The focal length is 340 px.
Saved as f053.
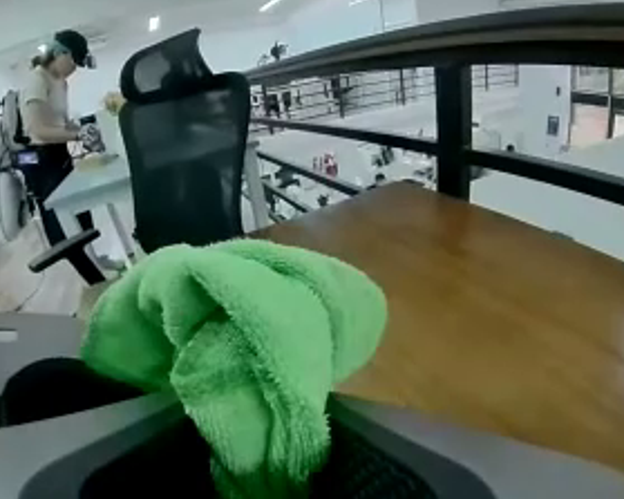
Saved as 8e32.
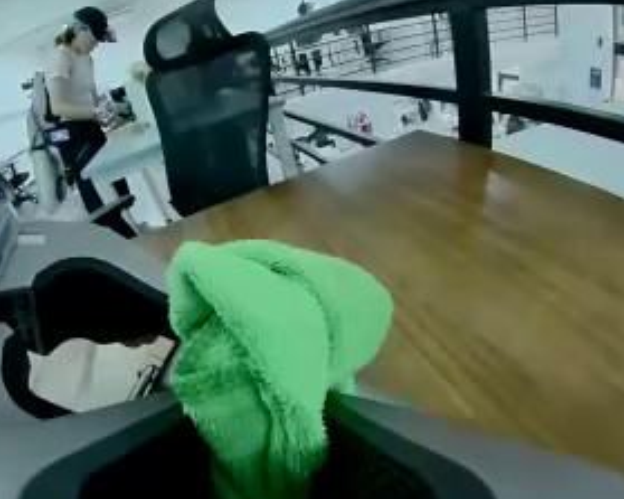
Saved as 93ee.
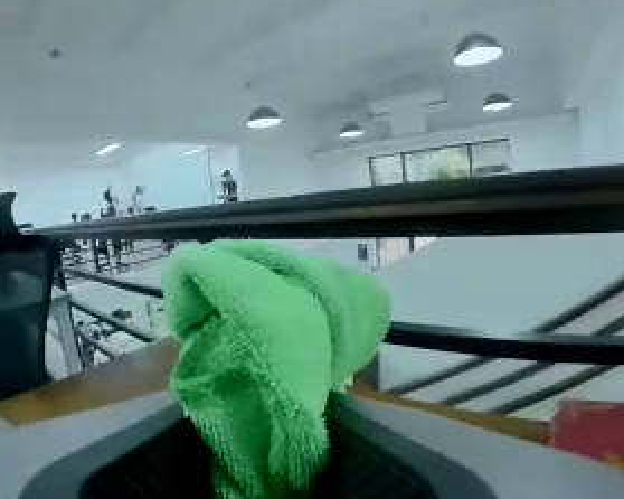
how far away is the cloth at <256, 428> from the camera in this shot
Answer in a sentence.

From the lens, the cloth at <256, 428> is about 7.8 cm away.

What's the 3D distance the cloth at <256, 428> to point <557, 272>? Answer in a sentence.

The cloth at <256, 428> and point <557, 272> sit about 195.4 cm from each other.

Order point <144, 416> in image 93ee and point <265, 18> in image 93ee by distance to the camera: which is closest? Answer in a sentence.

In the depth comparison of point <144, 416> in image 93ee and point <265, 18> in image 93ee, the closer one is point <144, 416> in image 93ee.

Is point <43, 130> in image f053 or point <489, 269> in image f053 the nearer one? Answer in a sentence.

Of point <43, 130> in image f053 and point <489, 269> in image f053, the lower depth value goes to point <489, 269> in image f053.

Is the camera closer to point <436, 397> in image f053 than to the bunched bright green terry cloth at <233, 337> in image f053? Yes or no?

no

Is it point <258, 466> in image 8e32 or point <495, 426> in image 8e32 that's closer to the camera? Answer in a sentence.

Looking at point <258, 466> in image 8e32 and point <495, 426> in image 8e32, the camera sits closer to point <258, 466> in image 8e32.

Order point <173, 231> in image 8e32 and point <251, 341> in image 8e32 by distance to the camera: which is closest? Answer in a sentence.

Looking at point <173, 231> in image 8e32 and point <251, 341> in image 8e32, the camera sits closer to point <251, 341> in image 8e32.

